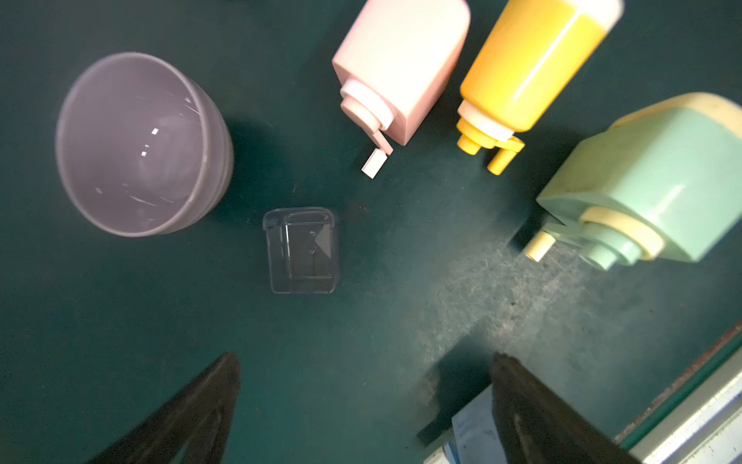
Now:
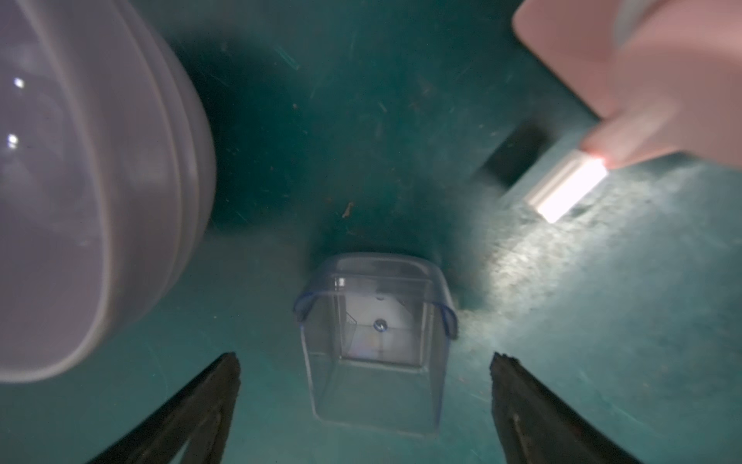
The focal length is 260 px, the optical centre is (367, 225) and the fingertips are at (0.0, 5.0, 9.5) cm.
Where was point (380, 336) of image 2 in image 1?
[312, 257]
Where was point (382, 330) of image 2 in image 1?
[313, 253]
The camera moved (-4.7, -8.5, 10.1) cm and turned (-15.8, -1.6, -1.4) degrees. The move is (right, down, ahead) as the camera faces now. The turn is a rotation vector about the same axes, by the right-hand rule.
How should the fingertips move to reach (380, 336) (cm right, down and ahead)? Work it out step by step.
In image 1: (312, 257)
Lens distortion: small
Corrected for the turn = (312, 257) rotated by (15.8, 1.6, 1.4) degrees = (319, 184)
Shift in y = 184 - 336 = -152 px
Pixels from centre = 184 - 225 = -41 px
Depth = (focal length × move down - pixels from centre × move ahead) / shift = (260 × (-8.5) - (-41) × 10.1) / (-152) = (-2210 - (-414.1)) / (-152) = -1795.9 / (-152) = 11.8 cm
Right of the camera ≈ 0.6 cm
Down from the camera ≈ 4.7 cm
From the fingertips = (right, down, depth) - fingertips = (0.6, 4.7, 11.8) - (0.0, 5.0, 9.5) = (0.6, -0.3, 2.3) cm
Between the fingers? no
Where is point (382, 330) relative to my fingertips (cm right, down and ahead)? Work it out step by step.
In image 1: (313, 253)
Lens distortion: small
Corrected for the turn = (313, 253) rotated by (15.8, 1.6, 1.4) degrees = (320, 180)
Shift in y = 180 - 330 = -150 px
Pixels from centre = 180 - 225 = -45 px
Depth = (focal length × move down - pixels from centre × move ahead) / shift = (260 × (-8.5) - (-45) × 10.1) / (-150) = (-2210 - (-454.5)) / (-150) = -1755.5 / (-150) = 11.7 cm
Right of the camera ≈ 0.6 cm
Down from the camera ≈ 4.4 cm
From the fingertips = (right, down, depth) - fingertips = (0.6, 4.4, 11.7) - (0.0, 5.0, 9.5) = (0.6, -0.6, 2.2) cm
Between the fingers? no
